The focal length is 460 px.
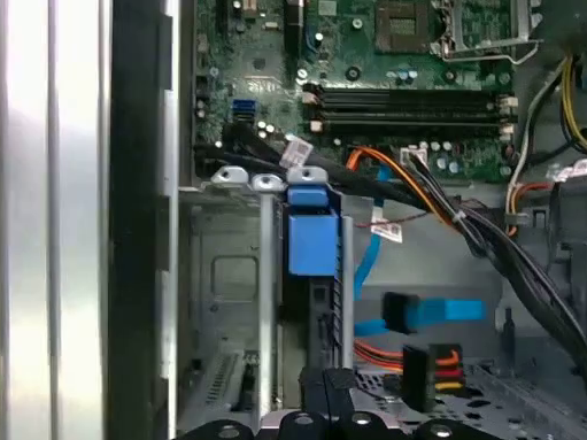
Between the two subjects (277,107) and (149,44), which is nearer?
(149,44)

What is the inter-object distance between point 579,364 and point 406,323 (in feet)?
0.43

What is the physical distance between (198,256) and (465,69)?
0.830ft

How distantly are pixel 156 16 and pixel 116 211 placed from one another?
82 mm

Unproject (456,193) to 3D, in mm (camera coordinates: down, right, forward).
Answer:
(-21, 128, 357)

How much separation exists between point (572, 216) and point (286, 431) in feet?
0.82

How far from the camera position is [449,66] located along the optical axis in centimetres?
34.9

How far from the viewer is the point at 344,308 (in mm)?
215

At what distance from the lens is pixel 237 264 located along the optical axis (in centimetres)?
35.7

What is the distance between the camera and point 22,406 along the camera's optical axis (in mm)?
357

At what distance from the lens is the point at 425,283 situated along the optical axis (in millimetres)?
364

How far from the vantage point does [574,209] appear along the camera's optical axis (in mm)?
278

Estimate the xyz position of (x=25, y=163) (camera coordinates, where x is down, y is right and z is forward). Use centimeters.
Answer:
(-4.4, -21.2, 35.8)

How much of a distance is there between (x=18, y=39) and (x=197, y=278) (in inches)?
9.31

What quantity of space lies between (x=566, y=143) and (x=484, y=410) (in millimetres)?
217

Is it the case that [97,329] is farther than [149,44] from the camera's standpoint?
Yes

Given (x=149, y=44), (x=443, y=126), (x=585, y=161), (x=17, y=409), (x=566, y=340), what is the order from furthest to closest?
(x=17, y=409) → (x=443, y=126) → (x=585, y=161) → (x=566, y=340) → (x=149, y=44)

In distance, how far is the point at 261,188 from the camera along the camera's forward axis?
201mm

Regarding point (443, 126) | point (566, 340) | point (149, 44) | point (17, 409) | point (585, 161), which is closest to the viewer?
point (149, 44)

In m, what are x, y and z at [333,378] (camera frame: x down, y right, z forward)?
(0.053, 0.013, 0.152)

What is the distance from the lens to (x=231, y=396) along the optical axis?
0.25 meters

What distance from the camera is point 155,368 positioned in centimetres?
18.7

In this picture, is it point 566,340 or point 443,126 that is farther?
point 443,126
